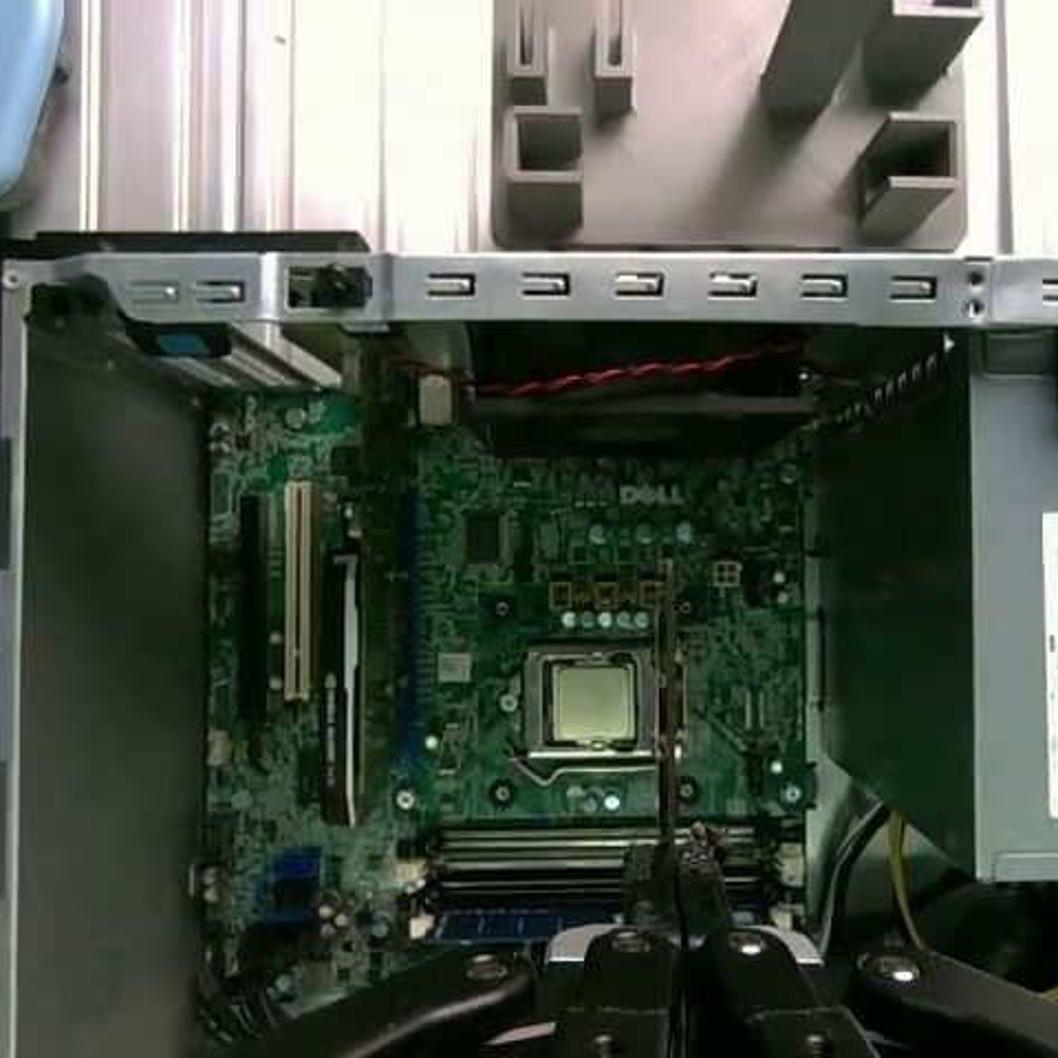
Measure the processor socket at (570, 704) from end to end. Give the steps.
Physical size ≈ 5.2 cm
Edges: (525, 704), (655, 704)
Size in the image = 655 - 525 = 130 px
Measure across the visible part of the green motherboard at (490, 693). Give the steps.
Physical size ≈ 24.2 cm
Edges: (210, 689), (803, 698)
Size in the image = √((803 - 210)² + (698 - 689)²) = 593 px
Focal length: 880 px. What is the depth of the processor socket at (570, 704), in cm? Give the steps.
Distance from the camera = focal length · physical size / size in the image = 880 · 5.2 / 130 = 35.2 cm
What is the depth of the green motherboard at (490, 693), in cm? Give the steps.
Distance from the camera = focal length · physical size / size in the image = 880 · 24.2 / 593 = 35.9 cm
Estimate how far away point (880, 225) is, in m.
0.37
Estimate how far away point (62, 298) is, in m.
0.22
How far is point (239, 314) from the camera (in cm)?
20.3
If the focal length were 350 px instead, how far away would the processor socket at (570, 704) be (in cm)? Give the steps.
Distance from the camera = focal length · physical size / size in the image = 350 · 5.2 / 130 = 14.0 cm
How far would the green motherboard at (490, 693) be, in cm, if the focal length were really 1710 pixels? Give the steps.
Distance from the camera = focal length · physical size / size in the image = 1710 · 24.2 / 593 = 69.8 cm
